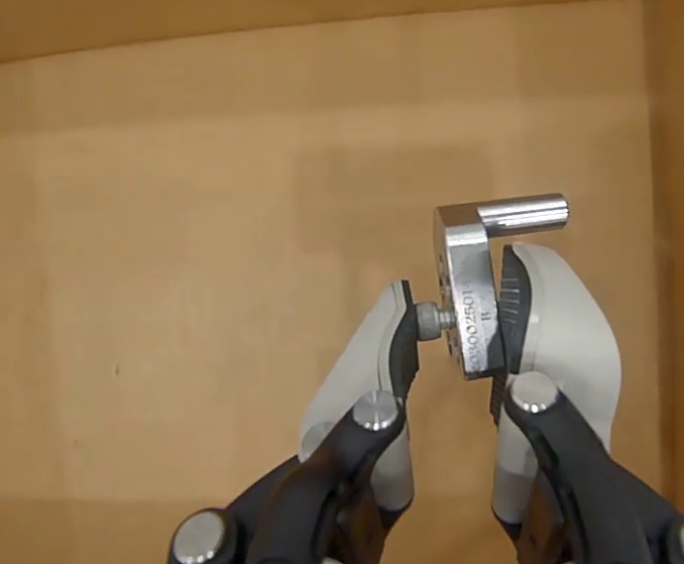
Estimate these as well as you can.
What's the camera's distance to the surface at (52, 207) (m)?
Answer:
0.19 m
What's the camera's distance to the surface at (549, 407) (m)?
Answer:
0.08 m
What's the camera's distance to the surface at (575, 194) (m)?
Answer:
0.15 m
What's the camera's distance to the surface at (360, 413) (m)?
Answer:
0.09 m
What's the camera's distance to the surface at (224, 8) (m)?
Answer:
0.16 m
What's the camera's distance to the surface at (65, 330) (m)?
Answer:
0.20 m
